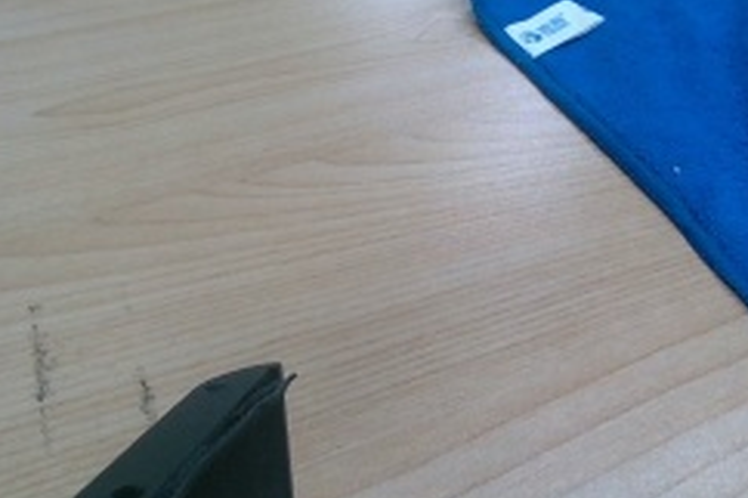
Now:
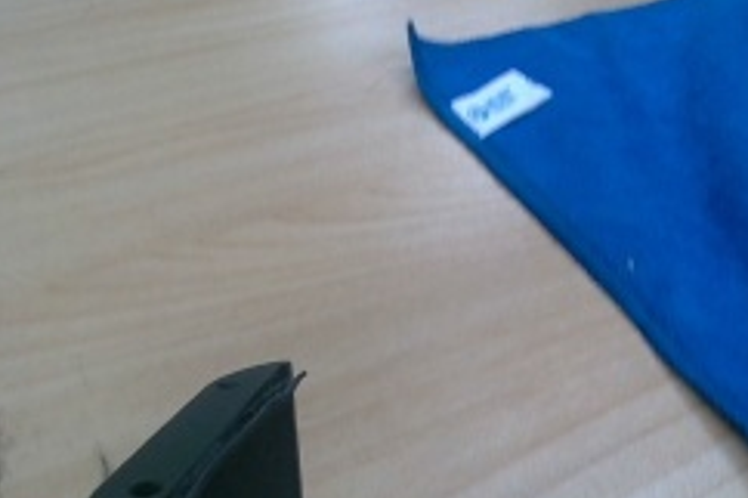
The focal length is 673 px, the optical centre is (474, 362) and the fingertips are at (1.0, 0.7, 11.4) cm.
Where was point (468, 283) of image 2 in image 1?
[513, 224]
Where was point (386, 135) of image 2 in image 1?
[434, 83]
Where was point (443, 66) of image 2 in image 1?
out of view
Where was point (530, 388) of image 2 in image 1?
[574, 328]
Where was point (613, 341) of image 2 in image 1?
[663, 286]
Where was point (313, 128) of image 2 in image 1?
[361, 75]
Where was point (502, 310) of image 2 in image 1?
[548, 252]
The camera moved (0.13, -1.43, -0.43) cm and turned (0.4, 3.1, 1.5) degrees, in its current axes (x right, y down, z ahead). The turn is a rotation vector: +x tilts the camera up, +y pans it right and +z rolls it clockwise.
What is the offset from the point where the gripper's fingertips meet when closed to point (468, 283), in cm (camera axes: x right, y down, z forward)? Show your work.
In image 1: (513, 224)
Lens distortion: small
Without the rotation = (513, 224) rotated by (-0.4, -3.1, -1.5) degrees = (473, 229)
Disparity in y = 229 − 283 = -54 px
Pixels from centre = 229 − 362 = -133 px
Depth = (focal length × move down − pixels from centre × move ahead) / disparity = (673 × (-1.43) − (-133) × (-0.43)) / (-54) = (-962.39 − 57.19) / (-54) = -1019.58 / (-54) = 18.9 cm
Right of the camera = (x − centre x) × depth / focal length = (468 − 474) × 18.9 / 673 = -0.2 cm
Down from the camera = (y − centre y) × depth / focal length = (283 − 362) × 18.9 / 673 = -2.2 cm
From the fingertips = (right, down, depth) − fingertips = (-0.2, -2.2, 18.9) − (1.0, 0.7, 11.4) = (-1.2, -2.9, 7.5) cm
Would the fingertips close on that exact spot? no
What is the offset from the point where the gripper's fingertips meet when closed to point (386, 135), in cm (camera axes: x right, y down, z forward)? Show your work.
In image 1: (434, 83)
Lens distortion: small
Without the rotation = (434, 83) rotated by (-0.4, -3.1, -1.5) degrees = (390, 89)
Disparity in y = 89 − 135 = -46 px
Pixels from centre = 89 − 362 = -273 px
Depth = (focal length × move down − pixels from centre × move ahead) / disparity = (673 × (-1.43) − (-273) × (-0.43)) / (-46) = (-962.39 − 117.39) / (-46) = -1079.78 / (-46) = 23.5 cm
Right of the camera = (x − centre x) × depth / focal length = (386 − 474) × 23.5 / 673 = -3.1 cm
Down from the camera = (y − centre y) × depth / focal length = (135 − 362) × 23.5 / 673 = -7.9 cm
From the fingertips = (right, down, depth) − fingertips = (-3.1, -7.9, 23.5) − (1.0, 0.7, 11.4) = (-4.1, -8.6, 12.1) cm
Would the fingertips close on that exact spot? no
